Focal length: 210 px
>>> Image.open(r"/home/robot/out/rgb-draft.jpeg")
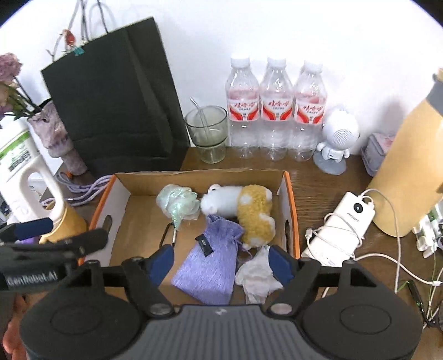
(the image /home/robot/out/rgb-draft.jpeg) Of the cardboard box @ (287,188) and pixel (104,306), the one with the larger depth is the cardboard box @ (287,188).
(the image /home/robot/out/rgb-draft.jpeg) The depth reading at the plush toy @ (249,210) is 309 mm.
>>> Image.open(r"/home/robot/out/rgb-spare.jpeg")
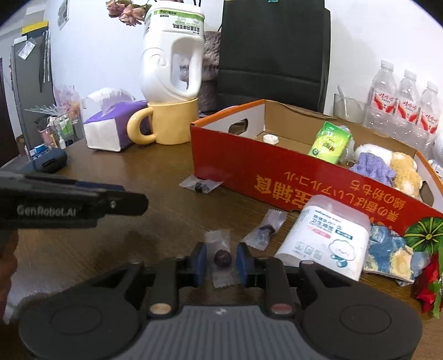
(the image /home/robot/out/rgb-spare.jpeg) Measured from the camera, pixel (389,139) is 265 mm away.
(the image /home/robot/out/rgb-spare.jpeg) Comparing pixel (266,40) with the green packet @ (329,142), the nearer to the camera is the green packet @ (329,142).
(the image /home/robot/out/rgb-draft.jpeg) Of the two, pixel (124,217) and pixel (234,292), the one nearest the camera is pixel (234,292).
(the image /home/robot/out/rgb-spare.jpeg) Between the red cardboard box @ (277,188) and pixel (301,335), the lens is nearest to pixel (301,335).
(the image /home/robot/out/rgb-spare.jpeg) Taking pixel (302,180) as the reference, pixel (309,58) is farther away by 124 mm.
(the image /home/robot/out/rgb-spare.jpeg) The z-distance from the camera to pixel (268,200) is 220 mm.
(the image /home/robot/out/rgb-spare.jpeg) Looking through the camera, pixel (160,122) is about 329 mm away.
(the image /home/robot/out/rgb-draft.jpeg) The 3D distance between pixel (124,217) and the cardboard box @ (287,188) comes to 317 mm.
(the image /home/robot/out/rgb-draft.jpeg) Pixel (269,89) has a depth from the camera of 318 mm.
